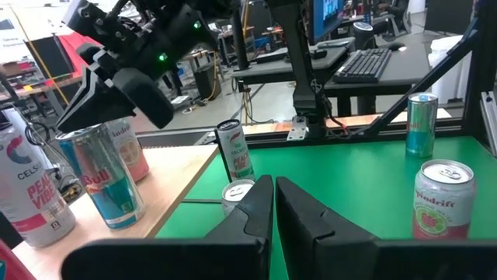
Suppose something hits the silver-topped can at [423, 100] on the side opposite the pink can at [126, 144]. Does the silver-topped can at [423, 100] move left or right in the image?

left

If I'm facing the camera, should I look to my left or right of the silver-topped can at [423, 100] to find the pink can at [126, 144]?

right

With y measured upward from the image's bottom edge, which of the silver-topped can at [423, 100] or the pink can at [126, 144] comes first when sorting by y ascending?

the pink can

